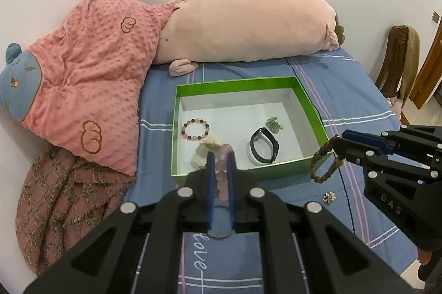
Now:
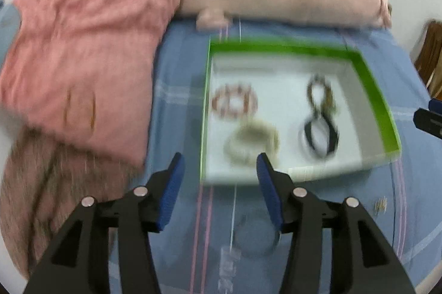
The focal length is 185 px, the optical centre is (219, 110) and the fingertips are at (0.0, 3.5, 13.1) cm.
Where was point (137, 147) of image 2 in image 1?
[130, 162]
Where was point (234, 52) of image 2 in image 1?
[195, 92]
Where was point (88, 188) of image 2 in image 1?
[95, 193]
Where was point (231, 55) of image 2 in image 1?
[195, 95]
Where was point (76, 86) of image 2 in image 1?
[87, 119]
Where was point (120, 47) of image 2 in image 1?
[113, 92]
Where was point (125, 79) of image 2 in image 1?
[119, 115]
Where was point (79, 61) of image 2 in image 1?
[87, 102]
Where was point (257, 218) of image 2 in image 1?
[218, 208]
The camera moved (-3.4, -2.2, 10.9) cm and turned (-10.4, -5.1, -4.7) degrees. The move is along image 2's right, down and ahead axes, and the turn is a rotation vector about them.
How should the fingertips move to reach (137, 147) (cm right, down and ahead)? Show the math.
Same point in image 1: (130, 162)
Lens distortion: too large to triangulate
Estimated depth ≈ 22.9 cm
Right of the camera ≈ -11.0 cm
Down from the camera ≈ 5.1 cm
Offset = (right, down, depth) − fingertips = (-11.0, 5.1, 22.9) − (0.0, 3.5, 13.1) = (-11.0, 1.6, 9.8) cm
Between the fingers? no
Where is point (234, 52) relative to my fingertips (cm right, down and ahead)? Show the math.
Same point in image 1: (195, 92)
Lens distortion: small
With the camera's turn undone = (195, 92) rotated by (10.4, 5.1, 4.7) degrees = (214, 56)
Shift in x = 214 − 234 = -20 px
Pixels from centre = 214 − 219 = -5 px
Depth = (focal length × move right − pixels from centre × move ahead) / shift = (185 × (-3.4) − (-5) × 10.9) / (-20) = (-629 − (-54.5)) / (-20) = -574.5 / (-20) = 28.7 cm
Right of the camera ≈ 2.4 cm
Down from the camera ≈ -9.3 cm
Offset = (right, down, depth) − fingertips = (2.4, -9.3, 28.7) − (0.0, 3.5, 13.1) = (2.4, -12.8, 15.6) cm
Between the fingers? no
